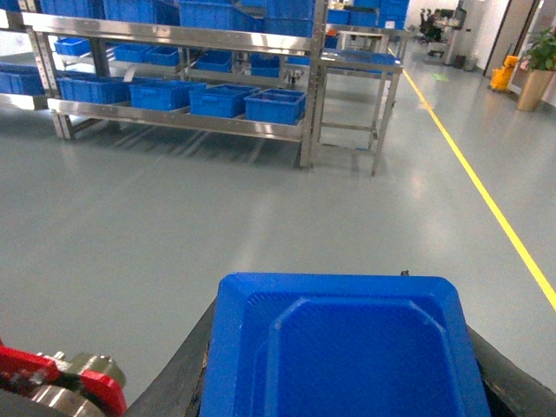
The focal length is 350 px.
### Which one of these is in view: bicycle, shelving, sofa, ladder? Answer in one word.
Shelving

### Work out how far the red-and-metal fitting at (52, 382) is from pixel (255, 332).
I'd say 419 millimetres.

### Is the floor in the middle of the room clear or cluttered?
Clear

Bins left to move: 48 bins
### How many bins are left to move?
There are 48 bins left to move.

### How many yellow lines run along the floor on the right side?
There is one yellow line.

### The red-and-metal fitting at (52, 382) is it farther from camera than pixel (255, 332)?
yep

